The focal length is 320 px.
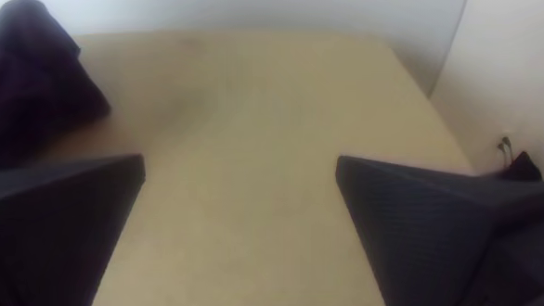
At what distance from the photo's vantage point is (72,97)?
283 mm

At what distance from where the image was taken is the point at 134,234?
23.7cm

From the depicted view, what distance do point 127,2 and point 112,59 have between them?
19.7 cm

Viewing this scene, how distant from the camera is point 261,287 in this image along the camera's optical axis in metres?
0.224

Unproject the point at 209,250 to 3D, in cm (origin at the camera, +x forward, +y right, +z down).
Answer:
(23.9, -4.7, 7.8)

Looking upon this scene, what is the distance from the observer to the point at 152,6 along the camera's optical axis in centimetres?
52.1

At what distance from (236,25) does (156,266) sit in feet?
1.610

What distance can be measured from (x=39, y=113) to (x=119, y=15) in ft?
1.162

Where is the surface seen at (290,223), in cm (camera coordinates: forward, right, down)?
(26.4, 1.6, 5.9)

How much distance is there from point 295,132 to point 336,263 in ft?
0.485

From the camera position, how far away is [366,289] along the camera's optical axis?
22.8 centimetres

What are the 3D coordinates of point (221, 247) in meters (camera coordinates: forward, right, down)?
(0.243, -0.038, 0.076)

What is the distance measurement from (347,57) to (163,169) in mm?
306

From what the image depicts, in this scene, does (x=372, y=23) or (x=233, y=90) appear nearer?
(x=233, y=90)

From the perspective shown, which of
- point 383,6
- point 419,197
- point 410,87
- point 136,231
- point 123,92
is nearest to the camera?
point 419,197

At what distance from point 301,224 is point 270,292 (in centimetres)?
6.5

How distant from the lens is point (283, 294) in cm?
22.2

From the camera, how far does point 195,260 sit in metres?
0.232

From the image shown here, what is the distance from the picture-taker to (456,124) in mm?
931

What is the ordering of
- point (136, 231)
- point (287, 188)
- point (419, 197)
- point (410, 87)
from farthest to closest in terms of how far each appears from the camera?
point (410, 87) → point (287, 188) → point (136, 231) → point (419, 197)

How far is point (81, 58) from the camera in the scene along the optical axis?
0.383m

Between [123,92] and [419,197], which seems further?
[123,92]
